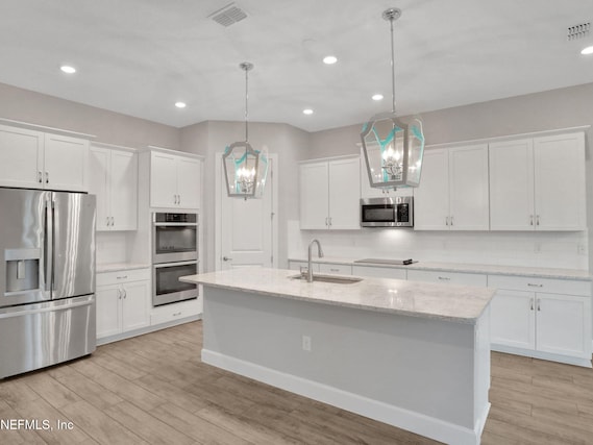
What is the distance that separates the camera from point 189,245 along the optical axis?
512cm

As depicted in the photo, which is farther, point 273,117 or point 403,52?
point 273,117

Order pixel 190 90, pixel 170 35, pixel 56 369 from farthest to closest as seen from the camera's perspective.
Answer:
pixel 190 90, pixel 56 369, pixel 170 35

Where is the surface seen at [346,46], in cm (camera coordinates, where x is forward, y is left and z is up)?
(312, -44, 155)

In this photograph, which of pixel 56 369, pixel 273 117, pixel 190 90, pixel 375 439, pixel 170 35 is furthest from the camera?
pixel 273 117

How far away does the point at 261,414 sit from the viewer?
8.69 ft

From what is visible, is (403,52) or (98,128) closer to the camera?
(403,52)

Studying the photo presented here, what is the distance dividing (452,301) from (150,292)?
12.4ft

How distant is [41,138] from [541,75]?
5.29 metres

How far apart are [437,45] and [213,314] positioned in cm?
323

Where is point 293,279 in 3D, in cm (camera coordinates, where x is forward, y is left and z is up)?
(321, 3, -52)

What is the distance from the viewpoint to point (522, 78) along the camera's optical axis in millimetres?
3834

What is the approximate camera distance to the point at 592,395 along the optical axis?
296 cm

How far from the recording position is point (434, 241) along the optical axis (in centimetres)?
487

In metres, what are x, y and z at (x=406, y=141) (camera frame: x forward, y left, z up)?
(2.08, -0.64, 0.47)

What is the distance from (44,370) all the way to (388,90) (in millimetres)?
4706

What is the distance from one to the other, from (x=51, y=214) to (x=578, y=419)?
15.8 ft

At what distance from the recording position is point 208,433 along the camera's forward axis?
7.94ft

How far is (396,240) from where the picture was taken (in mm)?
5145

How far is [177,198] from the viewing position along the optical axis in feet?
16.4

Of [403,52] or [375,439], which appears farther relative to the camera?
[403,52]

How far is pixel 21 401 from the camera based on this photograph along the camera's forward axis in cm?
283

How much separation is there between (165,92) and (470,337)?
3.98 m
